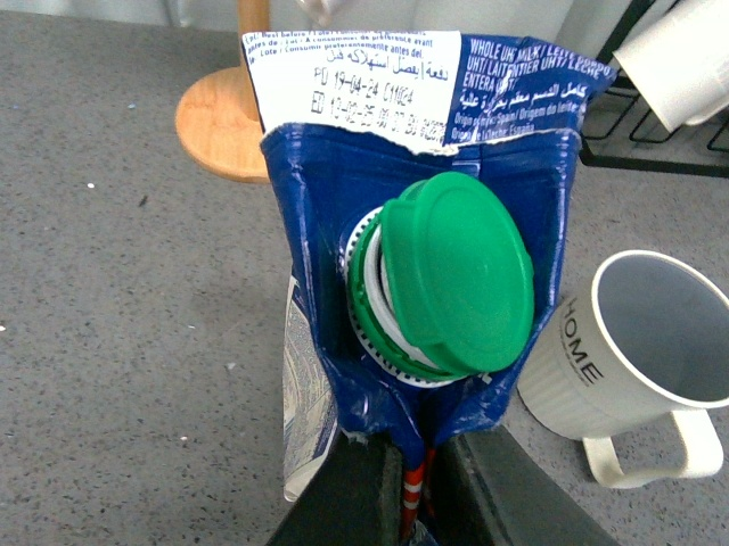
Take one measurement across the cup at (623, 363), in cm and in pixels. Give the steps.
Real size ≈ 12.5 cm
Edges: (623, 251), (623, 487)
Size in pixels = 487 - 251 = 236 px
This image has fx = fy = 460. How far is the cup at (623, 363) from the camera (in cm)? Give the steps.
Distance from the camera = focal length · real size / size in pixels = 460 · 12.5 / 236 = 24.4 cm
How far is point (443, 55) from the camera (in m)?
0.084
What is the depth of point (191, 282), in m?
0.292
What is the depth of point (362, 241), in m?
0.074
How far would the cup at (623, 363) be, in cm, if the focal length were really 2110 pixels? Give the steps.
Distance from the camera = focal length · real size / size in pixels = 2110 · 12.5 / 236 = 111.8 cm
